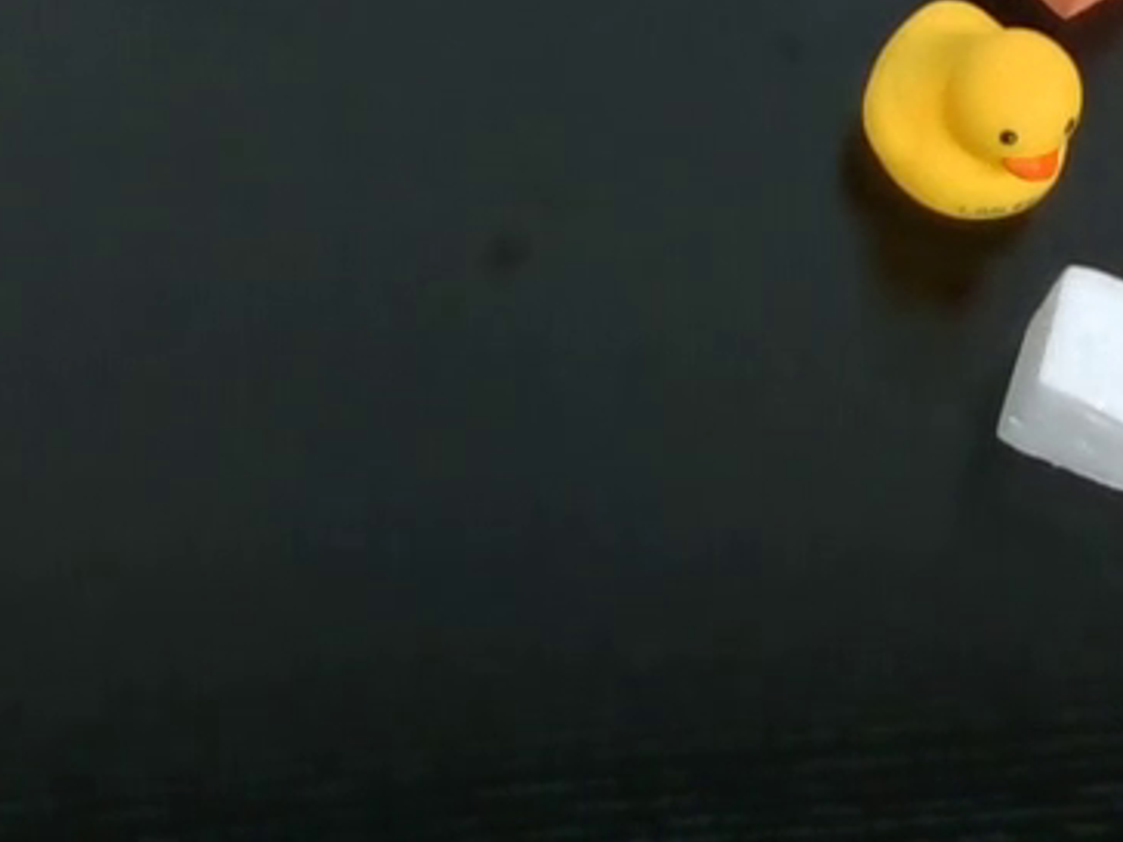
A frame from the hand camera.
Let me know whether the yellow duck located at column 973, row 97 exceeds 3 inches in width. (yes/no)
No.
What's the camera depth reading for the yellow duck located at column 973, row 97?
17.4 inches.
